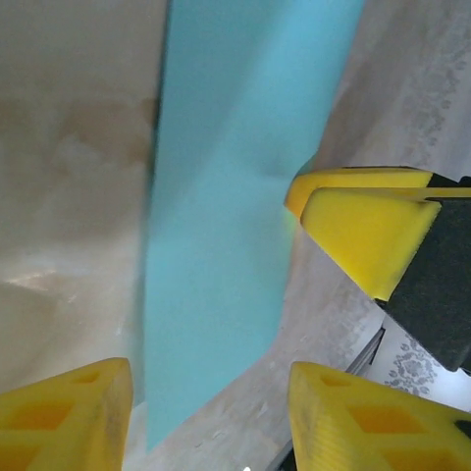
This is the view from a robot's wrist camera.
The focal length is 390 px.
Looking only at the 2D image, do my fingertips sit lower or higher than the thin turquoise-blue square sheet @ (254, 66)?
lower
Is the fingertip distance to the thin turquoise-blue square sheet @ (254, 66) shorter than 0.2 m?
yes
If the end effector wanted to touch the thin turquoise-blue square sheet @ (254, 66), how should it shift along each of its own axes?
0.013 m to the right, then 0.068 m up, then 0.059 m forward
